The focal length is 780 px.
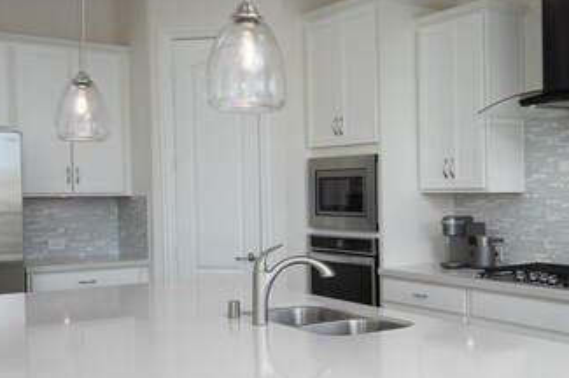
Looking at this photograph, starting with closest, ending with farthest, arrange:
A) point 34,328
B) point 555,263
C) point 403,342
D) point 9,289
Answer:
1. point 403,342
2. point 34,328
3. point 555,263
4. point 9,289

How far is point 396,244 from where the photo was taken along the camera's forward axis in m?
4.36

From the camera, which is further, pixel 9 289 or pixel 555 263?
pixel 9 289

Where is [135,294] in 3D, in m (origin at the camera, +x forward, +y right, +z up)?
(3.32, -0.61, -0.44)

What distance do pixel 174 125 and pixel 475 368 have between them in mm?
3635

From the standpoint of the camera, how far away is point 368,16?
4.36m

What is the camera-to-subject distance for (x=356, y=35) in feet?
14.7

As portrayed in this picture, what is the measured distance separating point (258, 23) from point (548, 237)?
2479 mm

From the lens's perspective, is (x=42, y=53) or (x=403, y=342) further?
(x=42, y=53)

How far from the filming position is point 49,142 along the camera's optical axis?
207 inches

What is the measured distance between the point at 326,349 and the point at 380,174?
2269 mm

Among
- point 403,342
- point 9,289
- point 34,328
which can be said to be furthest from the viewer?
point 9,289

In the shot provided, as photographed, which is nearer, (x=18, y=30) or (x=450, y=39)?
(x=450, y=39)

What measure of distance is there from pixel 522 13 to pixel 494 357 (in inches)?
105

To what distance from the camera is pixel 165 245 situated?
5.11 metres

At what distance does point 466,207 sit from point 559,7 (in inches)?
55.7

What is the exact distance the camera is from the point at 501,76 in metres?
3.99

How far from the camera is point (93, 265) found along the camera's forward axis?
5102 millimetres

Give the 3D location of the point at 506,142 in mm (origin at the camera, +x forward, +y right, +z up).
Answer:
(4047, 1185, 249)

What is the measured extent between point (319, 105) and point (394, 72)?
2.09 ft

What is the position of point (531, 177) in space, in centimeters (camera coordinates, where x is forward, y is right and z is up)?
(408, 133, 6)

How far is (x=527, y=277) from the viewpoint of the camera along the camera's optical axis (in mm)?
3453

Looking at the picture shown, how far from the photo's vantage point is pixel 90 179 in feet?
17.7
